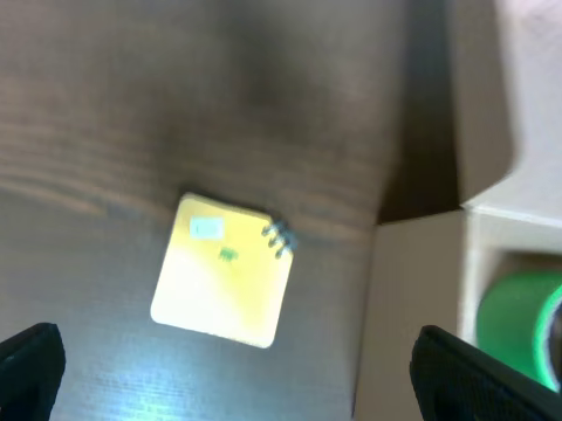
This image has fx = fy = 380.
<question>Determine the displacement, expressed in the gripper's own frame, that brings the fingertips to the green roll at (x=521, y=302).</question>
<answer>right 17.8 centimetres, down 8.1 centimetres, forward 11.4 centimetres</answer>
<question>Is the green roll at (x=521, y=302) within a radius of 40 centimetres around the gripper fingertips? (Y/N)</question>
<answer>Y</answer>
